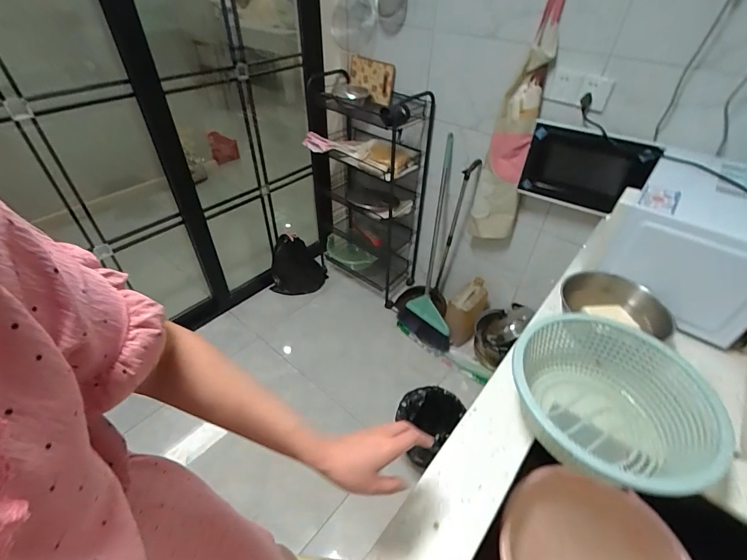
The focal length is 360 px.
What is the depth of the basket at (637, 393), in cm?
64.0
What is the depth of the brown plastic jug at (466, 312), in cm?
172.3
